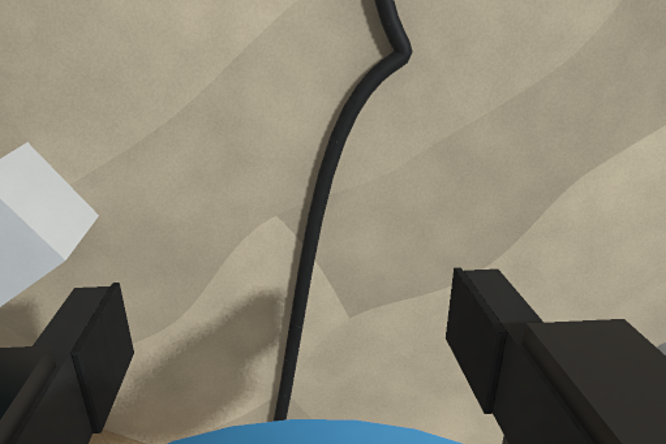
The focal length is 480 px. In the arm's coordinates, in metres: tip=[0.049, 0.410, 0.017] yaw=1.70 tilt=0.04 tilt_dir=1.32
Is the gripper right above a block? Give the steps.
Block: pixel (0, 229)
Going straight down, the gripper lands at: (279, 216)
Error right in the picture ≈ -0.081 m
Error up in the picture ≈ 0.015 m (as if seen from straight overhead; perspective puts the point's pixel below the landing spot)
Picture right, in the arm's axes = (cos(yaw), sin(yaw)) = (cos(1.70), sin(1.70)) = (-0.129, 0.992)
Picture up, in the arm's axes = (-sin(yaw), cos(yaw)) = (-0.992, -0.129)
Move = error right · picture right + error up · picture up = -0.081 · (-0.129, 0.992) + 0.015 · (-0.992, -0.129) = (-0.004, -0.082) m
New position = tip + move = (0.049, 0.410) + (-0.004, -0.082) = (0.045, 0.328) m
Length of the move = √((-0.004)² + (-0.082)²) = 0.082 m
Lined up (within 0.02 m)? 0.082 ≥ 0.02, so no
